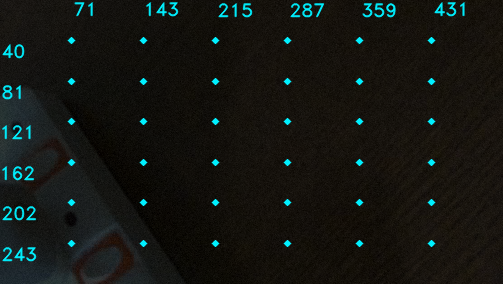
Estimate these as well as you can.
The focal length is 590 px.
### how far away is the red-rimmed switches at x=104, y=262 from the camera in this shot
Depth: 21.9 centimetres.

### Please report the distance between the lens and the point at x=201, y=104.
That's 24.3 centimetres.

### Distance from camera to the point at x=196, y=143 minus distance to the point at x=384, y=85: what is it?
The point at x=196, y=143 sits 3.5 centimetres further back.

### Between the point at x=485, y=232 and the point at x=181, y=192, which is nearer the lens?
The point at x=485, y=232 is closer.

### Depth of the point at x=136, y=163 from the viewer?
About 25.3 centimetres from the camera.

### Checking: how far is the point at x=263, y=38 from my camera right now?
Approximately 23.3 centimetres.

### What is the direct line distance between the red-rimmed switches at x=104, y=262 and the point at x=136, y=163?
Roughly 5.0 centimetres in a straight line.

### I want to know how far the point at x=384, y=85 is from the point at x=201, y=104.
It comes to 7.7 centimetres.

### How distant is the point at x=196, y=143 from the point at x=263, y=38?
Roughly 5.0 centimetres in a straight line.

